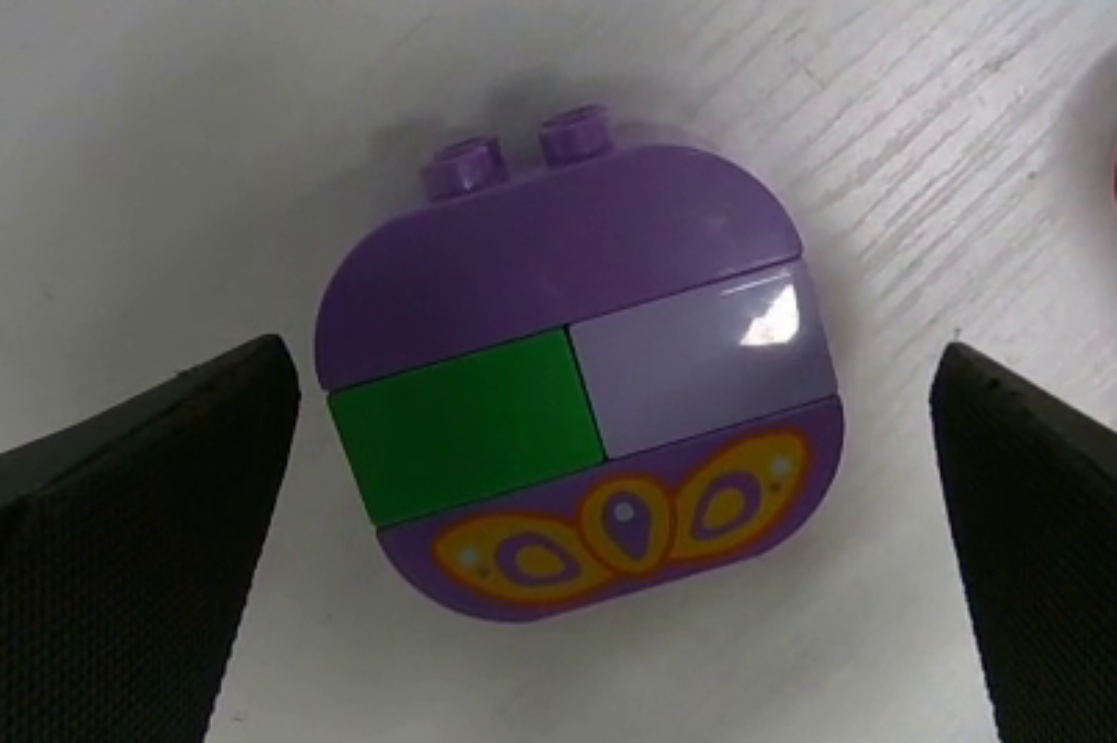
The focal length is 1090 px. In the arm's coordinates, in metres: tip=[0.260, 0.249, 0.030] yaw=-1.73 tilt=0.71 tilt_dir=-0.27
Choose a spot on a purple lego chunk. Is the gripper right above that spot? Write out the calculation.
Purple lego chunk: at (728, 352)
Going straight down, the gripper lands at: (607, 365)
Error right in the image ≈ 0.014 m
Error up in the image ≈ 0.004 m
Image right, in the arm's axes = (cos(yaw), sin(yaw)) = (cos(-1.73), sin(-1.73)) = (-0.159, -0.987)
Image up, in the arm's axes = (-sin(yaw), cos(yaw)) = (0.987, -0.159)
Move = error right × image right + error up × image up = 0.014 × (-0.159, -0.987) + 0.004 × (0.987, -0.159) = (0.002, -0.014) m
Target = tip + move = (0.260, 0.249) + (0.002, -0.014) = (0.262, 0.235) m
Length of the move = √(0.002² + (-0.014)²) = 0.014 m
Lined up (within 0.02 m)? 0.014 < 0.02, so yes
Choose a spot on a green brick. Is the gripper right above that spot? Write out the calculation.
Green brick: at (482, 423)
Going straight down, the gripper lands at: (607, 365)
Error right in the image ≈ -0.017 m
Error up in the image ≈ -0.005 m
Image right, in the arm's axes = (cos(yaw), sin(yaw)) = (cos(-1.73), sin(-1.73)) = (-0.159, -0.987)
Image up, in the arm's axes = (-sin(yaw), cos(yaw)) = (0.987, -0.159)
Move = error right × image right + error up × image up = -0.017 × (-0.159, -0.987) + (-0.005) × (0.987, -0.159) = (-0.002, 0.018) m
Target = tip + move = (0.260, 0.249) + (-0.002, 0.018) = (0.258, 0.267) m
Length of the move = √((-0.002)² + 0.018²) = 0.018 m
Lined up (within 0.02 m)? 0.018 < 0.02, so yes
